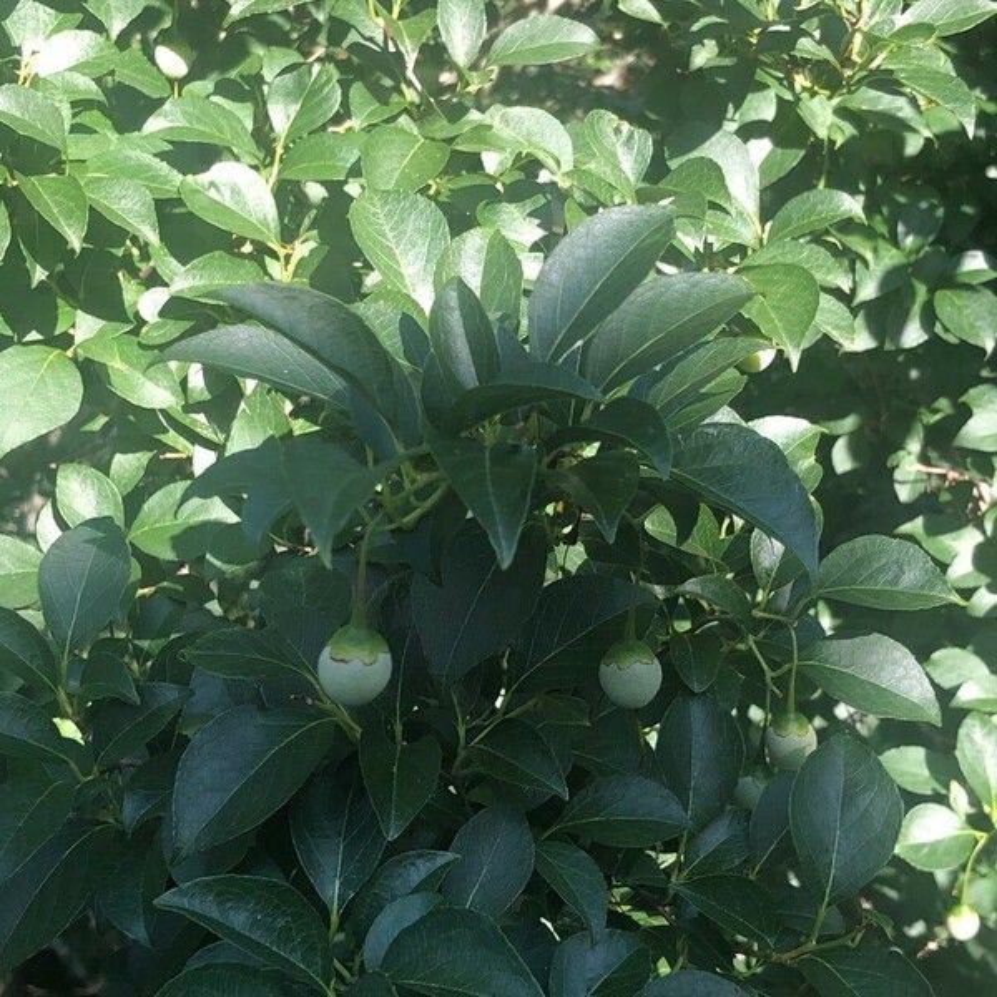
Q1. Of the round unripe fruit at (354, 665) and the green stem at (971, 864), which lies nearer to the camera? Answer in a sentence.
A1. The round unripe fruit is closer.

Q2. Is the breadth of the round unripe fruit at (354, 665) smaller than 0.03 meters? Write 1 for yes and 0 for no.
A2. 1

